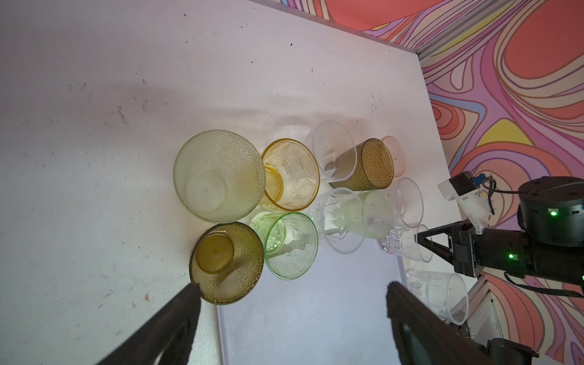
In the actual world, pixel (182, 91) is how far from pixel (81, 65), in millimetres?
102
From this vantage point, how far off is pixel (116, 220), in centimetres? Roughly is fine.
22
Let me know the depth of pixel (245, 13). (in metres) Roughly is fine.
0.35
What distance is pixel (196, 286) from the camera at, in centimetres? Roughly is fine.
9
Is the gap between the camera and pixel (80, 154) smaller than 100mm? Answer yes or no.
No
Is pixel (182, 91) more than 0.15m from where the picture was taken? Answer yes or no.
Yes
